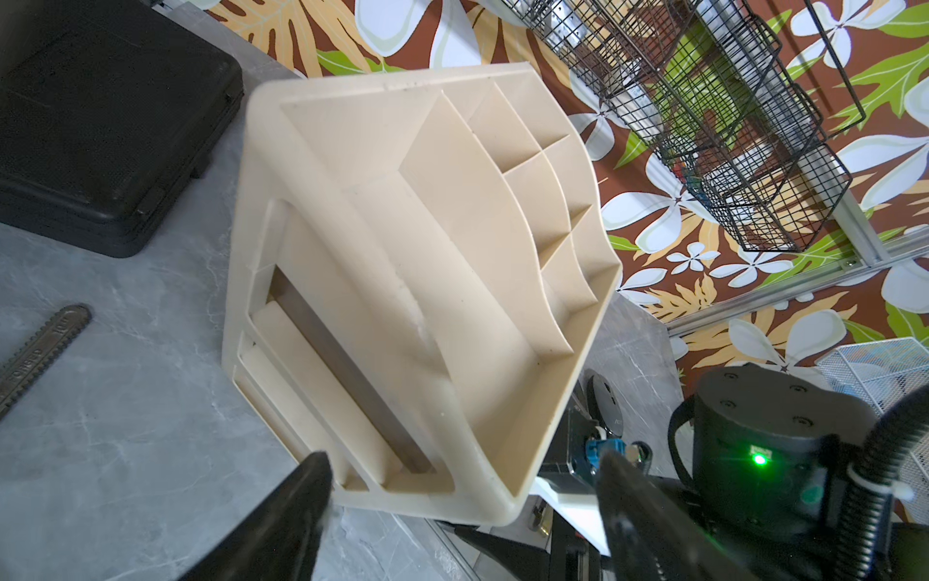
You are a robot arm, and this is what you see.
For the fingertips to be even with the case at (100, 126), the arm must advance 0.224m.
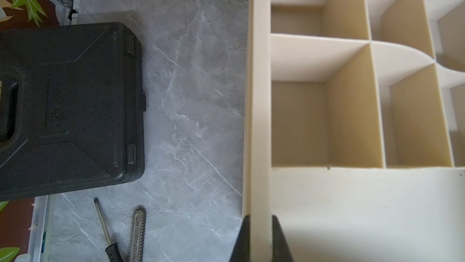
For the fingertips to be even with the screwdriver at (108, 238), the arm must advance 0.134m.
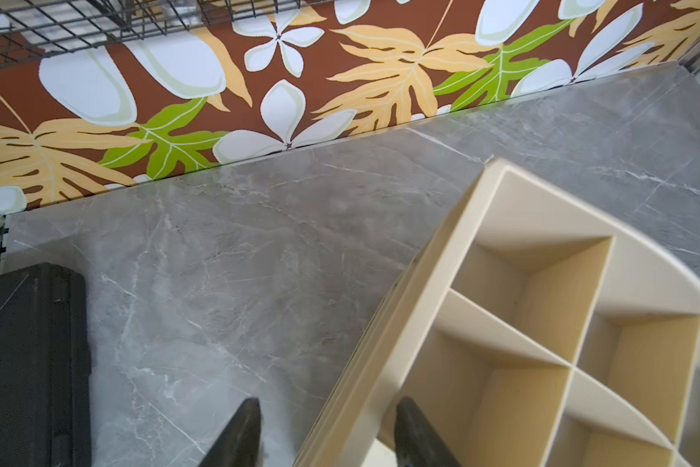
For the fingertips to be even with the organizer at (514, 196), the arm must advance 0.063m.
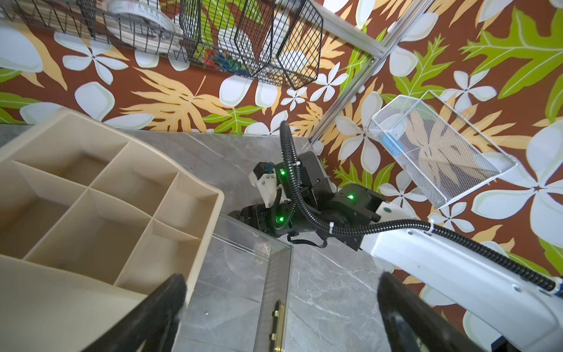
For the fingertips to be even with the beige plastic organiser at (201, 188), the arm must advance 0.133m.
